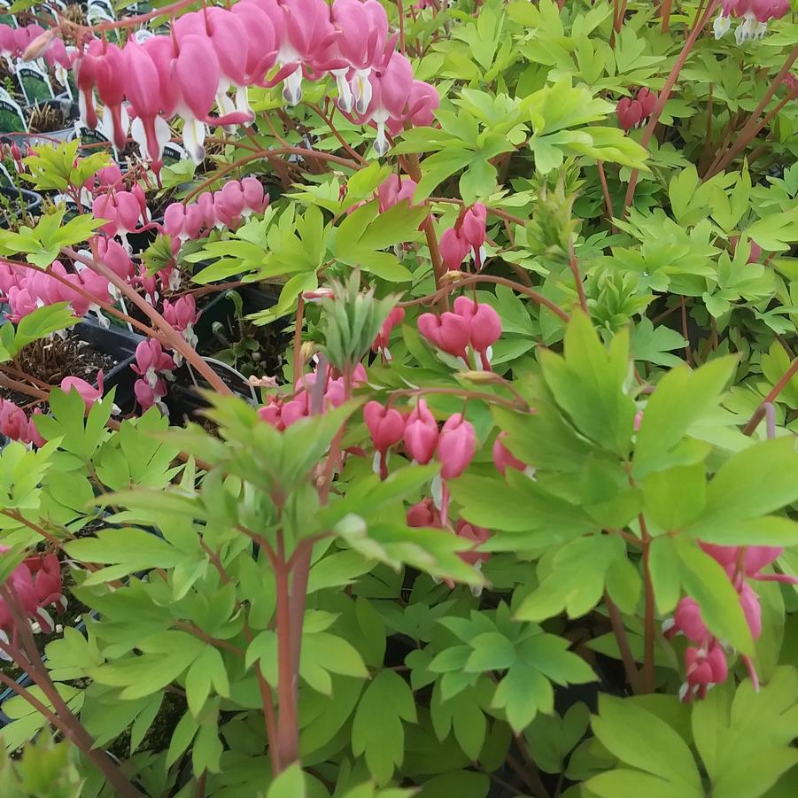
Which is the more distant of the plant tag in pot at <34, 82> and the chartreuse leaf at <518, 506>? Answer: the plant tag in pot
What's the distance to the reddish plant stem at <285, 668> from the camera position? (in centimetres) Answer: 25.4 centimetres
